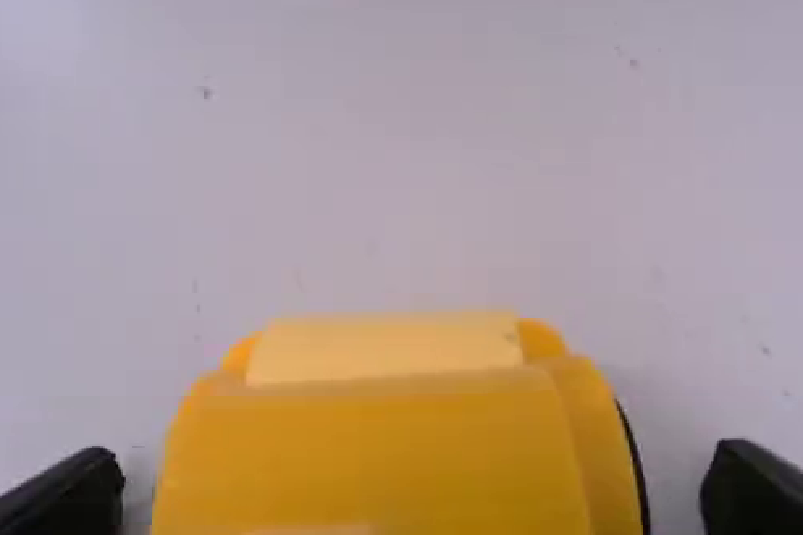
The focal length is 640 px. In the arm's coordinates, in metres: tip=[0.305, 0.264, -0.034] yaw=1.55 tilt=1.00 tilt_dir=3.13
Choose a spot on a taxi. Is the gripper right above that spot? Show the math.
Taxi: pixel (378, 476)
Going straight down, the gripper lands at: (416, 480)
Error right in the picture ~ -0.003 m
Error up in the picture ~ -0.006 m
Picture right, in the arm's axes = (cos(yaw), sin(yaw)) = (cos(1.55), sin(1.55)) = (0.021, 1.000)
Picture up, in the arm's axes = (-sin(yaw), cos(yaw)) = (-1.000, 0.021)
Move = error right * picture right + error up * picture up = -0.003 * (0.021, 1.000) + (-0.006) * (-1.000, 0.021) = (0.006, -0.003) m
Target = tip + move = (0.305, 0.264) + (0.006, -0.003) = (0.311, 0.261) m
Length of the move = sqrt(0.006**2 + (-0.003)**2) = 0.007 m
Lined up (within 0.02 m)? 0.007 < 0.02, so yes
